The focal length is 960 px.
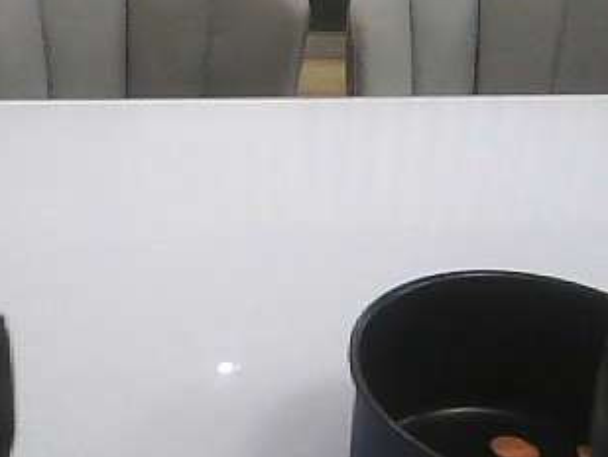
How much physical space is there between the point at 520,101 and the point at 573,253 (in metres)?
0.337

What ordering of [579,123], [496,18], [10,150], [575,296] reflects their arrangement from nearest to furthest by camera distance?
1. [575,296]
2. [10,150]
3. [579,123]
4. [496,18]

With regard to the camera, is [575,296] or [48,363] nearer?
[575,296]

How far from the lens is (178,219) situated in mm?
732

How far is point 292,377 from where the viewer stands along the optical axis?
0.564 metres

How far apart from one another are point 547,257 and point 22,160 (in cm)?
43.4

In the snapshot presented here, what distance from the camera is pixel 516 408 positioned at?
0.535m

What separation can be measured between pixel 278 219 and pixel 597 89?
2.796 feet

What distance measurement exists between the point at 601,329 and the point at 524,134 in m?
0.470

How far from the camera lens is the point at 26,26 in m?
1.307

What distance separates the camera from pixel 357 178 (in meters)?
0.821

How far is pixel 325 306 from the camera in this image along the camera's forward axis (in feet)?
2.087

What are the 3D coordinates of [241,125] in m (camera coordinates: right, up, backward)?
(-0.060, 0.098, -0.914)

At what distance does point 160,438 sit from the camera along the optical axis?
0.512m

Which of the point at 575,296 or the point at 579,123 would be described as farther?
the point at 579,123

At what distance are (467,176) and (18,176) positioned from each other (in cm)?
37.8

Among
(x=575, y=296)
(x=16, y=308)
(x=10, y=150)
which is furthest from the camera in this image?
(x=10, y=150)

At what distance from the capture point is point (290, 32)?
4.351 ft

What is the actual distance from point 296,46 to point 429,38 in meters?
0.224

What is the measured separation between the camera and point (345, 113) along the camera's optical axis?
3.145ft

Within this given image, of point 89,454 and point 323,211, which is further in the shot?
point 323,211

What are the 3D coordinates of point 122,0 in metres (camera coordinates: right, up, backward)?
(-0.262, 0.329, -1.380)

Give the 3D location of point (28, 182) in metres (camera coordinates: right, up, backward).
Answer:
(-0.220, 0.037, -0.774)
